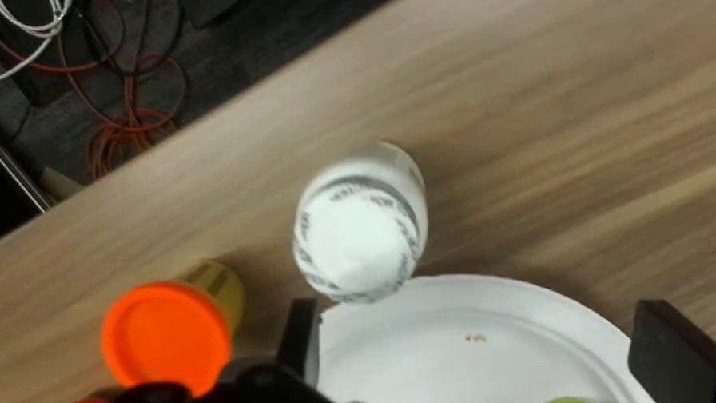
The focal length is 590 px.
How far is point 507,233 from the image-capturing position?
0.262 metres

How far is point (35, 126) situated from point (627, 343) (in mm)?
1496

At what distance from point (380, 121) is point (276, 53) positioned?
113.1 centimetres

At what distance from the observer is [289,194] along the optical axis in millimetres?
268

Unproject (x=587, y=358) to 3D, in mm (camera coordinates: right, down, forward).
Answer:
(103, 70, 257)

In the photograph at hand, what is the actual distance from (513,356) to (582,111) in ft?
0.381

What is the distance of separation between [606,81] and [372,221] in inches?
5.08

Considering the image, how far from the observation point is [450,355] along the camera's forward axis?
276 mm

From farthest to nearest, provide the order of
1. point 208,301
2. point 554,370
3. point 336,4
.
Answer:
point 336,4 > point 554,370 > point 208,301

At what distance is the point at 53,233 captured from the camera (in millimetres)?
284

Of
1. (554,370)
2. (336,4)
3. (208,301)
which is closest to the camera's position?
(208,301)

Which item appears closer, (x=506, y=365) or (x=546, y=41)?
(x=546, y=41)

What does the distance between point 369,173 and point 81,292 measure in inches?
7.07

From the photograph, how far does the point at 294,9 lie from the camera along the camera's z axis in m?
1.304

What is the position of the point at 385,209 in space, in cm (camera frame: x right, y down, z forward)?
(0.8, 0.2, 17.9)

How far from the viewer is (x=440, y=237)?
26.5 cm

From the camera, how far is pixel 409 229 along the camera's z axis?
0.591 ft

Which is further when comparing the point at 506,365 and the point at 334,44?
the point at 506,365

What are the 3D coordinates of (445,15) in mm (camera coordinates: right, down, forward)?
(36, -75, 244)

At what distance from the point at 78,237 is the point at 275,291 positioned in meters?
0.098

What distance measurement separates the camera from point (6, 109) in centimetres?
142.7

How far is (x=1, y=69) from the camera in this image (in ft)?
4.596

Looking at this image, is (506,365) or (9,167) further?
(9,167)
